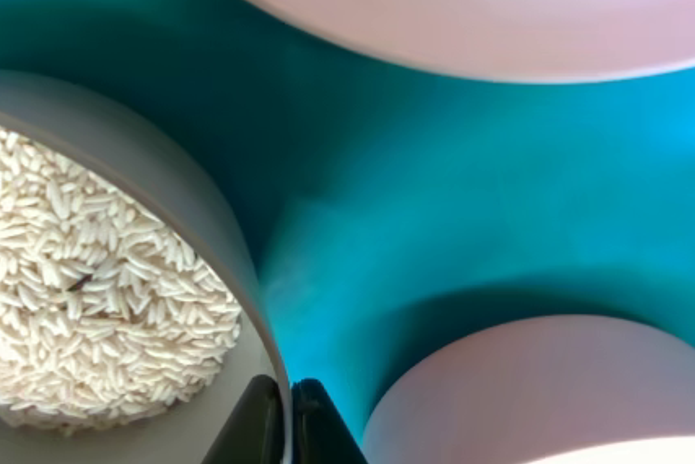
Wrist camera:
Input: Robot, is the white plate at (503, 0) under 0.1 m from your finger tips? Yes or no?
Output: Yes.
